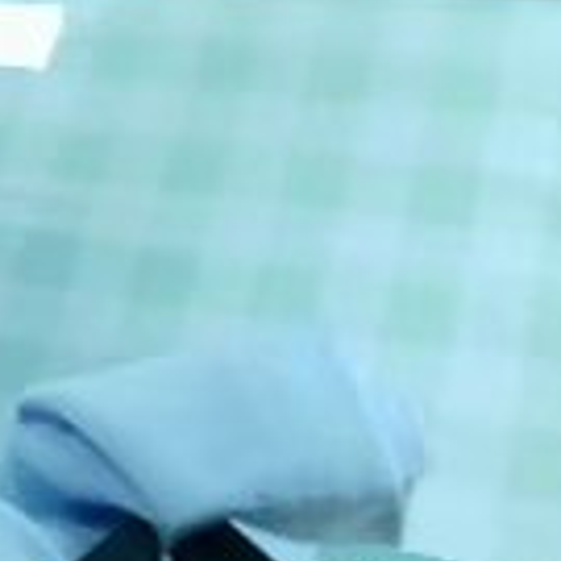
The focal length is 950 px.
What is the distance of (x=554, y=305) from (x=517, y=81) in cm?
15.3

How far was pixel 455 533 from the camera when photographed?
1.712 ft

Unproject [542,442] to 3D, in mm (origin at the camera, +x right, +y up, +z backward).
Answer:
(142, -89, -539)

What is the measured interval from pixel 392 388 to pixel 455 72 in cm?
21.5

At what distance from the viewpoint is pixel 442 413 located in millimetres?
550

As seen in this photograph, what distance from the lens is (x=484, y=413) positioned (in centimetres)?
54.8

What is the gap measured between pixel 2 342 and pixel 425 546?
11.28 inches

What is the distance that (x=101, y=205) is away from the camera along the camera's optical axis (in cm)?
62.7

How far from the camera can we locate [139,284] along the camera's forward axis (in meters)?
0.601

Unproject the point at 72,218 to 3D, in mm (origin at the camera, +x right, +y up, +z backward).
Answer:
(-137, 42, -625)

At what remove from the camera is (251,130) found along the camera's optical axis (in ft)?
2.095

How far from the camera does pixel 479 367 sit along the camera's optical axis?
560 mm

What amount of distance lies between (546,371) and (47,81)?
383 millimetres

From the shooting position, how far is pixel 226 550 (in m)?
0.163

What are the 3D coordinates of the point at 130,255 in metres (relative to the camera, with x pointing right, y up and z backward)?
(-0.096, 0.016, -0.610)

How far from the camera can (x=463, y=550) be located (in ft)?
1.699

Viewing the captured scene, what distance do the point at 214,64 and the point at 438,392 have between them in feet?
0.891

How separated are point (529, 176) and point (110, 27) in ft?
0.995
